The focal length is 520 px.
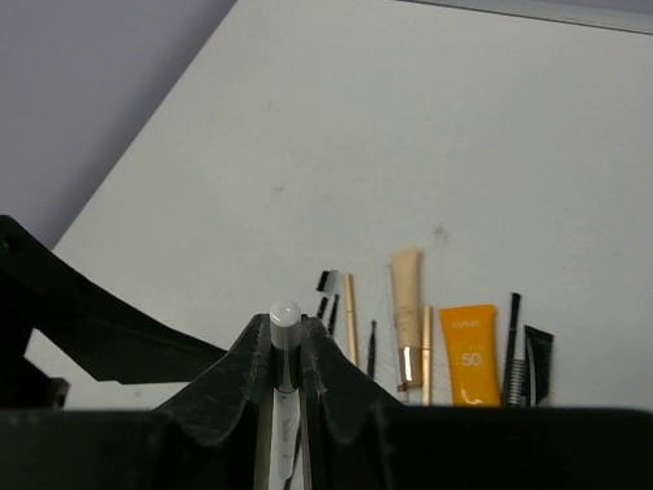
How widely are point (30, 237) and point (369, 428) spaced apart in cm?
18.8

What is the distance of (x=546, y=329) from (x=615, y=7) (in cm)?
33.8

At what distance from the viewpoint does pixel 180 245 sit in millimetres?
605

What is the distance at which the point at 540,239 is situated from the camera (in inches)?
17.74

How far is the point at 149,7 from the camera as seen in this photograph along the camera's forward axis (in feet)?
2.321

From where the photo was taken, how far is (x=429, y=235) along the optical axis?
0.490m

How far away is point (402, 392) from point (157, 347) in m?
0.264

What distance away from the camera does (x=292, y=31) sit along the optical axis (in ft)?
2.291

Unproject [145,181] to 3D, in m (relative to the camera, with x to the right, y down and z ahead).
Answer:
(-0.246, -0.086, 0.681)

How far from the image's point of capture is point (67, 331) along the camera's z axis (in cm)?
20.3

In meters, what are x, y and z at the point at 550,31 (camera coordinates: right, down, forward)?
(0.226, -0.216, 0.540)

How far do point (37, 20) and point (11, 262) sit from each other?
1.850 ft

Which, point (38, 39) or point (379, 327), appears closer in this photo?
point (379, 327)

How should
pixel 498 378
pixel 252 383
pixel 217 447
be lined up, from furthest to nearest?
pixel 498 378 → pixel 252 383 → pixel 217 447

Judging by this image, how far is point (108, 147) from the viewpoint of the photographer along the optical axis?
0.742 m

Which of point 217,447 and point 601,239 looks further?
point 601,239

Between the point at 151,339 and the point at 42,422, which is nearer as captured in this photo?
the point at 42,422

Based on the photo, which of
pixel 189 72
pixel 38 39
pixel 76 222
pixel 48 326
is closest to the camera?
pixel 48 326

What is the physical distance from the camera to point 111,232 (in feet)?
2.175

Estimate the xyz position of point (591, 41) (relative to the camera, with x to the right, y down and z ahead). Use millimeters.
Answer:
(255, -197, 517)

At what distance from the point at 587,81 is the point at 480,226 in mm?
174

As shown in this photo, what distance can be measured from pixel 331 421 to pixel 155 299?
550 millimetres

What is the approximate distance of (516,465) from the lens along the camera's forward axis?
0.106 feet
